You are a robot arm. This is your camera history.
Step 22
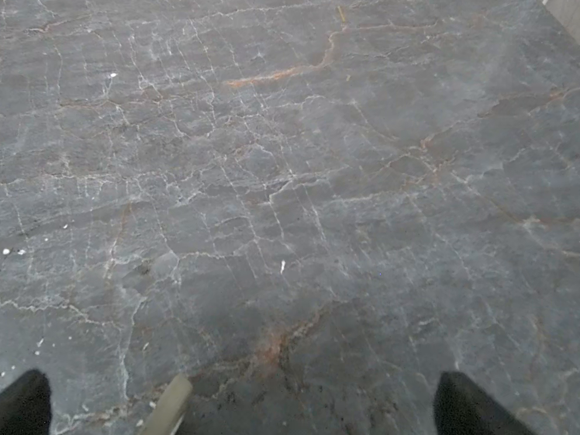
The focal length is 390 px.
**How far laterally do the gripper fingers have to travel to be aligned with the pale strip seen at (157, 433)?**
Left: 0.026 m.

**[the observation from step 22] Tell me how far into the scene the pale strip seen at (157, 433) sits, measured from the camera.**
0.121 m.

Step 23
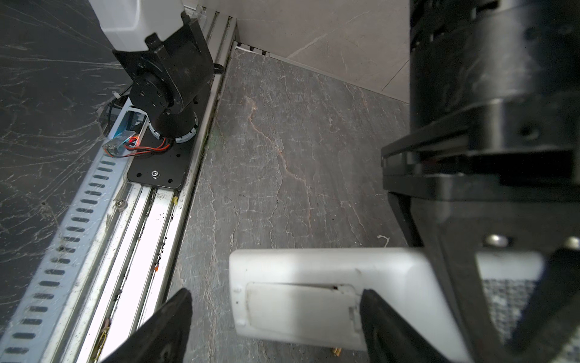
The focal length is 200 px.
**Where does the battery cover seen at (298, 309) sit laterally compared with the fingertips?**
Right: 0.012 m.

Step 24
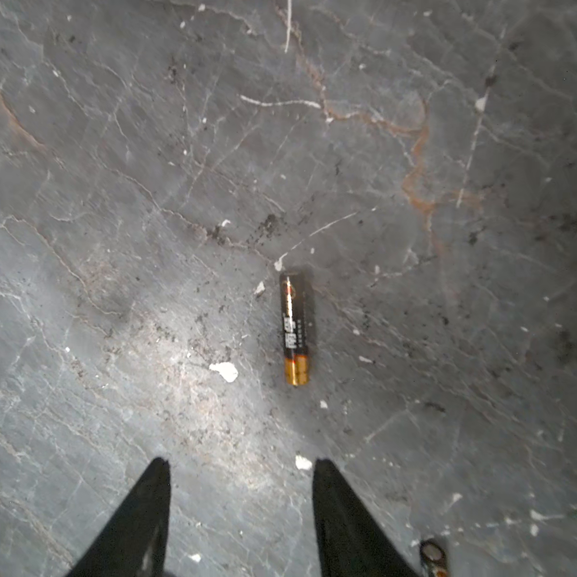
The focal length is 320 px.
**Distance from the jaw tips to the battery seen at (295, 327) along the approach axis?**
0.048 m.

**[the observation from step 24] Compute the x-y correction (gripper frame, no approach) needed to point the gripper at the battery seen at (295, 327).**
Right: 0.023 m, then up: 0.016 m.

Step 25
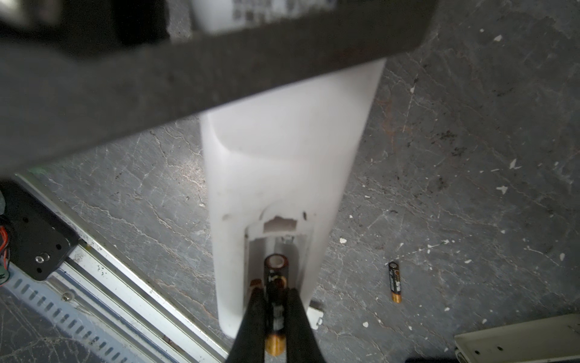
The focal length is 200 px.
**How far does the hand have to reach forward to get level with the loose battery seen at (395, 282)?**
0.091 m.

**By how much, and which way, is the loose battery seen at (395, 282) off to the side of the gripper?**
Right: 0.133 m.

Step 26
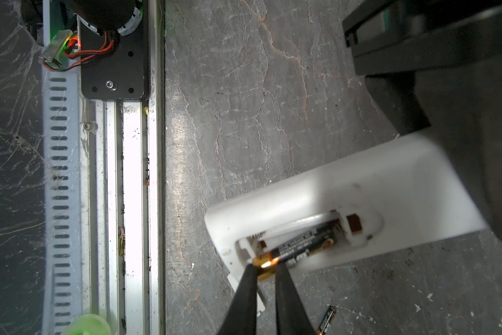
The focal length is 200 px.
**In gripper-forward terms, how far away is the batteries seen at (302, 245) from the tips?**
0.005 m.

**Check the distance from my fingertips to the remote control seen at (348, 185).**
0.055 m.

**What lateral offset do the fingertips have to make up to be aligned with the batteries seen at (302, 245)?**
Right: 0.018 m.

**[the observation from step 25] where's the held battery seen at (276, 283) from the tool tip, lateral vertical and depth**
Right: 0.000 m, then up: 0.017 m, then back: 0.006 m.

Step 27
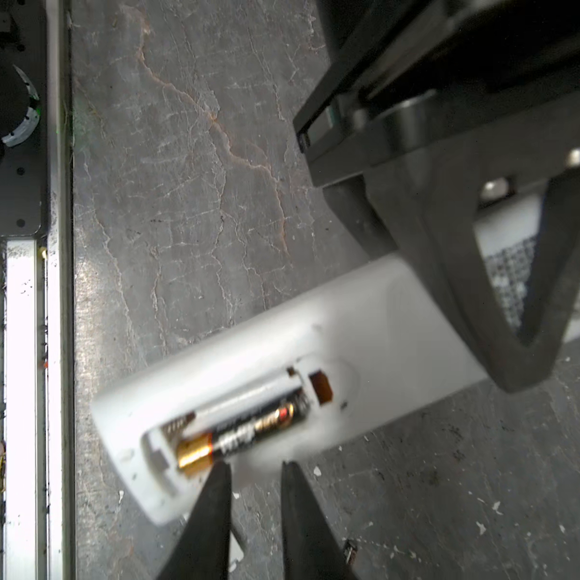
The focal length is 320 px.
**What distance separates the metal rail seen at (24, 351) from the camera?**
0.256 m.

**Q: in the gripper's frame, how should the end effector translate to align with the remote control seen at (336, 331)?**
Right: 0.025 m, then up: 0.033 m.

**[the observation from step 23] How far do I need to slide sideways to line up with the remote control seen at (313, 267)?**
Right: 0.021 m.

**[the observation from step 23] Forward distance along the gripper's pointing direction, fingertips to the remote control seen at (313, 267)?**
0.016 m.

